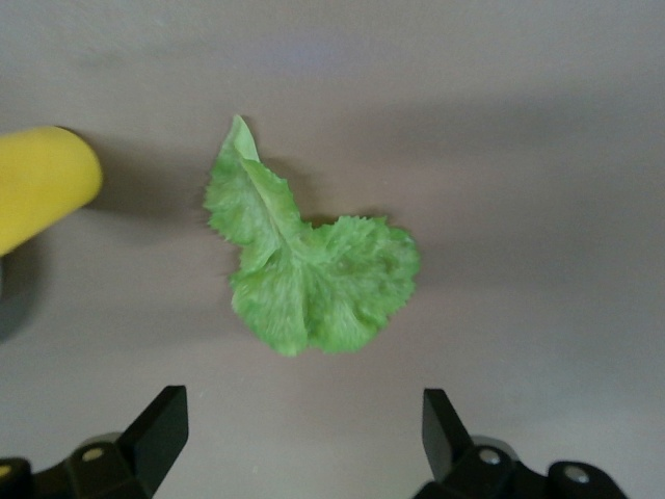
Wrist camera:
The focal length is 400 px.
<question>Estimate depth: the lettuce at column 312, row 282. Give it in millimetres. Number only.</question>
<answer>265</answer>
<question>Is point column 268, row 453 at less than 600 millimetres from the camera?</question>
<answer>yes</answer>
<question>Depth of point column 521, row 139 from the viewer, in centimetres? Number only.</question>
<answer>23.8</answer>
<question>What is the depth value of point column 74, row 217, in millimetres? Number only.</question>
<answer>248</answer>
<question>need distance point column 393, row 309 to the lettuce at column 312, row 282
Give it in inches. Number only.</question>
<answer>2.4</answer>
